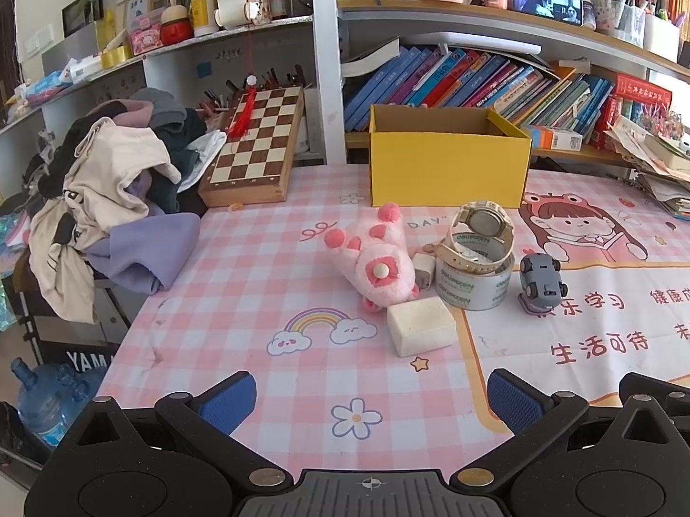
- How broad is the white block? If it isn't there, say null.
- about 5.8 centimeters
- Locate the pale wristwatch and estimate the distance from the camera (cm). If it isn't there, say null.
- (482, 228), 36.8 centimeters
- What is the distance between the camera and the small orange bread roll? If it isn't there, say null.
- null
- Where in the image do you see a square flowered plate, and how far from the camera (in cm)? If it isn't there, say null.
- null
